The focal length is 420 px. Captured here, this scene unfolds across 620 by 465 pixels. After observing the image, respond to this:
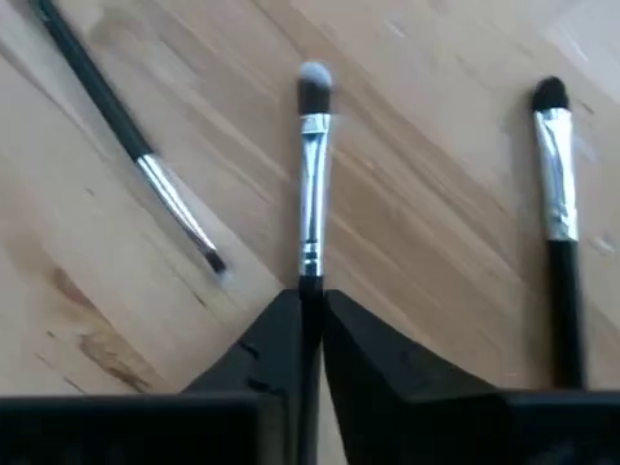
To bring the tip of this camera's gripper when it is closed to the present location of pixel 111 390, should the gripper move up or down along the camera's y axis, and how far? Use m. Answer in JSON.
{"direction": "down", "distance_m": 0.027}

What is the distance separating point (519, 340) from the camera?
0.353ft

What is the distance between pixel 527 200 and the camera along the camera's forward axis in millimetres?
106

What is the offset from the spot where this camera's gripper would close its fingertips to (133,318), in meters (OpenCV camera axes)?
(-0.051, 0.006, 0.005)

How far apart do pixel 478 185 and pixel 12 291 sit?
13.3 centimetres

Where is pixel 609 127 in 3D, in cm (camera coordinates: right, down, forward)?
(7.0, -2.5, 10.4)

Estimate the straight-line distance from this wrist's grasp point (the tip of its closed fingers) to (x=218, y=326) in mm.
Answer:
27

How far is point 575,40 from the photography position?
4.07 inches

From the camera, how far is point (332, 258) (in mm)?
110

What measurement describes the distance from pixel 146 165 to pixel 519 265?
0.099m

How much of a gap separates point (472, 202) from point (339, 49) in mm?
51

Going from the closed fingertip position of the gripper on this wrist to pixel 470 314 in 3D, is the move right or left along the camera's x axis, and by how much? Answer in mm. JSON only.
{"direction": "right", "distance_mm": 39}

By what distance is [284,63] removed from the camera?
10.8 centimetres

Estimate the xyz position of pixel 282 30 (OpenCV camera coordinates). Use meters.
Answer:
(-0.007, -0.052, 0.108)

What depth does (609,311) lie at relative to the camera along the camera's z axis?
10.6 centimetres

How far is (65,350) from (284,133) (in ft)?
0.291

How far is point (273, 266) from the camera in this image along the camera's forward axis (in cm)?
11.1

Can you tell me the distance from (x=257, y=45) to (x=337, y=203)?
0.151 feet

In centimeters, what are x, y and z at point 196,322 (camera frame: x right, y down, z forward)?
(-3.1, 2.5, 11.3)

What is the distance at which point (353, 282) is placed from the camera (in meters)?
0.110

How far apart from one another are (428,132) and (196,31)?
6.6 centimetres

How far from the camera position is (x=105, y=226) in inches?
4.47
